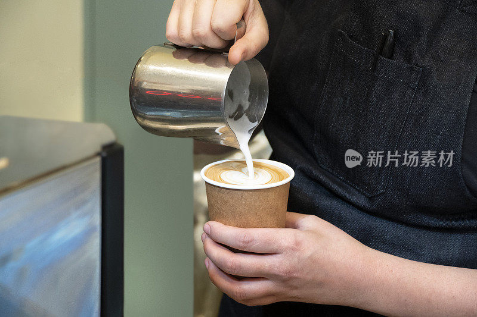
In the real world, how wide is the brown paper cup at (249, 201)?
7.2 cm.
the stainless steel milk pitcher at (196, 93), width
8.0 cm.
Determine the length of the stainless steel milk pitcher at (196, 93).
12.4 cm.
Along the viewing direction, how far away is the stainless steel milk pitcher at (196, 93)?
56.2 cm.
